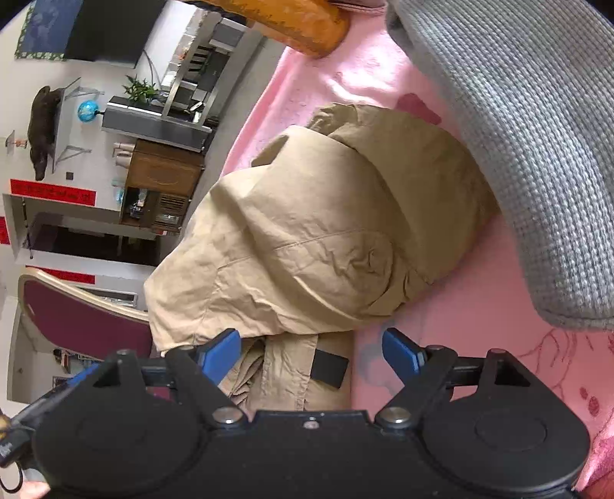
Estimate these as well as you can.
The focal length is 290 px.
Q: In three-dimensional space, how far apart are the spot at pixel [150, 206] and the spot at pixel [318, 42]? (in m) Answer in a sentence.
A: distance from the spot at pixel [150, 206] to the spot at pixel [318, 42] is roughly 2.38 m
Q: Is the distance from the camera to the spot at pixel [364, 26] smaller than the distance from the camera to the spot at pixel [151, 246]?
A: Yes
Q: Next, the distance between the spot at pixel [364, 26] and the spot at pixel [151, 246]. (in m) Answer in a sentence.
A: The spot at pixel [364, 26] and the spot at pixel [151, 246] sit about 4.34 m from each other.
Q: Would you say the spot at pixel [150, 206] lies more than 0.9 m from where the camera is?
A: Yes
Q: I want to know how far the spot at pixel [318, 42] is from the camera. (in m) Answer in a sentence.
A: The spot at pixel [318, 42] has a depth from the camera of 0.27 m.
